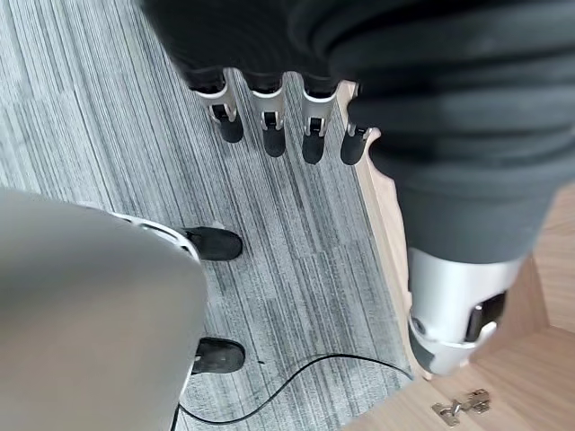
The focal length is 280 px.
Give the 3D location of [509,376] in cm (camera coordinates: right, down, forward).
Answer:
(40.8, 27.5, 53.0)

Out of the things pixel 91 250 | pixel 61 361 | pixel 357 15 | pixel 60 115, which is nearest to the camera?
pixel 357 15

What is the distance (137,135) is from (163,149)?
54mm

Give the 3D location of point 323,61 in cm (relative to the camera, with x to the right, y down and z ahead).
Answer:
(0.7, -3.9, 6.6)

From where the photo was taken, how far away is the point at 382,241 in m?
0.61

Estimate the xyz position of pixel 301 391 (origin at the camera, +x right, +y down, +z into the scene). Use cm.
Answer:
(1.7, 35.2, 62.0)

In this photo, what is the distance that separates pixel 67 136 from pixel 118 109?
0.342ft

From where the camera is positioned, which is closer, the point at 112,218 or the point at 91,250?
the point at 91,250

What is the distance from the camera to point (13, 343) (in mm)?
92

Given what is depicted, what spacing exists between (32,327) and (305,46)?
0.12 metres

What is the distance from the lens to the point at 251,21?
0.06m

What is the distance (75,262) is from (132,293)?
0.03 meters

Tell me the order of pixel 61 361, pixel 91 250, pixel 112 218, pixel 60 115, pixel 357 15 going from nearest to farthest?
1. pixel 357 15
2. pixel 61 361
3. pixel 91 250
4. pixel 112 218
5. pixel 60 115

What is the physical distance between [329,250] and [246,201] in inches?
8.31

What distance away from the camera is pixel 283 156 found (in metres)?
0.60

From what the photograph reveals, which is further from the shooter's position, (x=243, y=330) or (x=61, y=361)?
(x=243, y=330)

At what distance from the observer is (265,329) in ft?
1.98

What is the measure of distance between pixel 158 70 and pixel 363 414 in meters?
0.81

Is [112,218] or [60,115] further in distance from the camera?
[60,115]

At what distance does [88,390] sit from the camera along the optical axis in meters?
0.11

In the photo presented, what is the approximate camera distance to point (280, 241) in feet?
1.99

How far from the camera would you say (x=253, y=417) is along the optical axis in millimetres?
600

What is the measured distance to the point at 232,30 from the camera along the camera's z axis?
0.07 m
